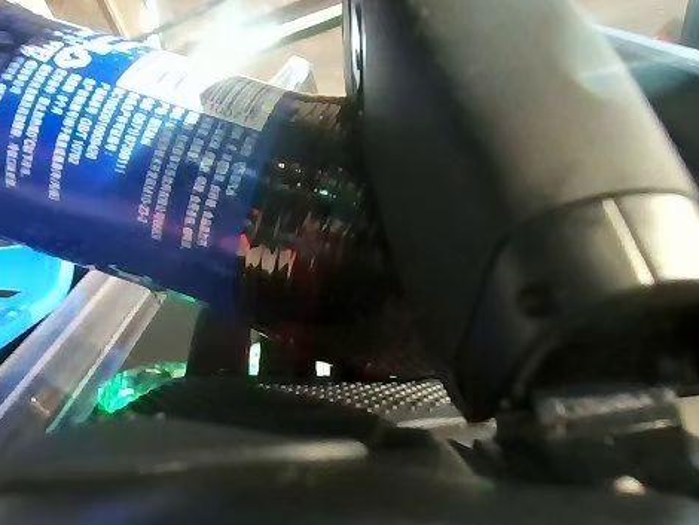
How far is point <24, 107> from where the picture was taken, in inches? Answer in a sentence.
The estimated depth of point <24, 107> from the camera is 3.6 in.
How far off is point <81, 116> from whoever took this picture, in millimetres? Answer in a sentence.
Point <81, 116> lies at roughly 90 mm from the camera.
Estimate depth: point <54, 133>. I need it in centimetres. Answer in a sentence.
Seen from the camera, point <54, 133> lies at a depth of 9.0 cm.
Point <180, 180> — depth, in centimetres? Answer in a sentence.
Looking through the camera, point <180, 180> is about 8.8 cm away.
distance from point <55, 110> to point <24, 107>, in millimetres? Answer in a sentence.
The 3D distance between point <55, 110> and point <24, 107> comes to 7 mm.
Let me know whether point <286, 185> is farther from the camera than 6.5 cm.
Yes
